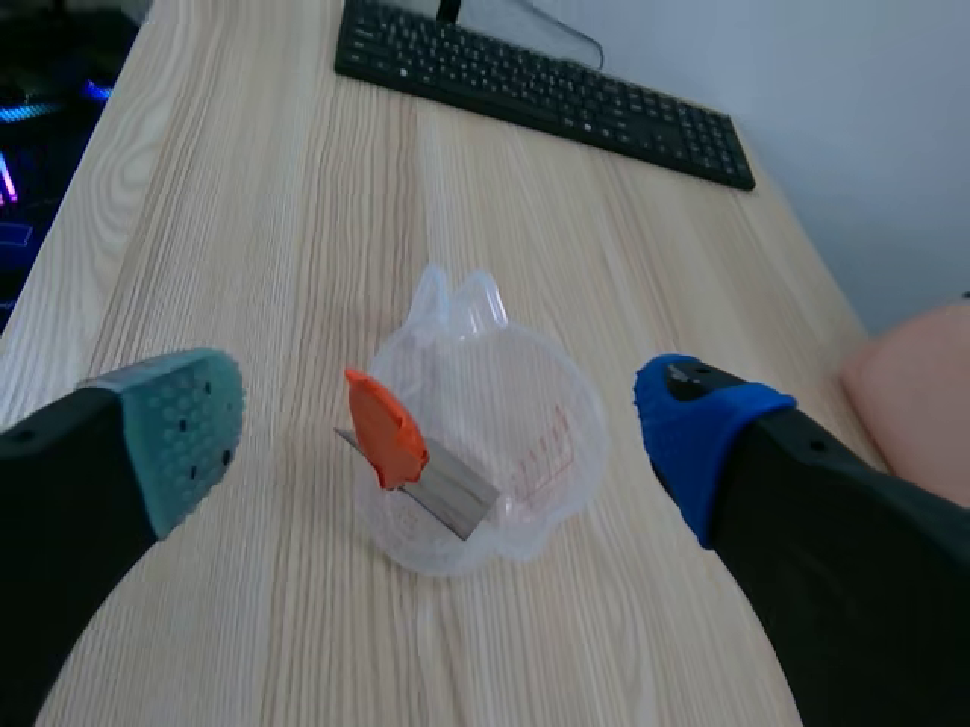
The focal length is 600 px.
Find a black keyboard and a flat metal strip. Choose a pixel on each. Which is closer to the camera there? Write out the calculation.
Black keyboard: pixel (544, 91), depth ≈ 54.2 cm
Flat metal strip: pixel (453, 496), depth ≈ 27.8 cm
Compare the depths: 27.8 < 54.2
Closer to the camera: flat metal strip
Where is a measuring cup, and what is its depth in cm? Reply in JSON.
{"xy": [544, 441], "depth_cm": 26.1}
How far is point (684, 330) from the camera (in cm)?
42.5
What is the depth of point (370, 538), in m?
0.262
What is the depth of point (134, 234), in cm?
31.6
